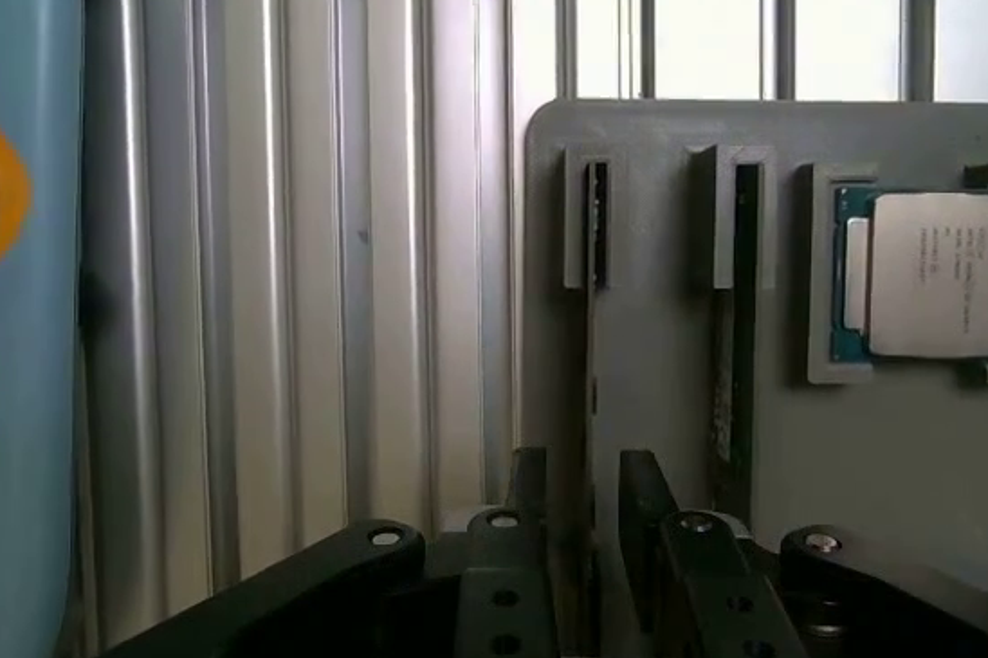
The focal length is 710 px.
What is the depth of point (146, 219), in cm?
20.0
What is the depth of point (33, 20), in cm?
15.7
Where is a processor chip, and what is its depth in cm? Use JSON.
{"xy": [943, 247], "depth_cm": 17.9}
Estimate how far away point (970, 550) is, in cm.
19.7
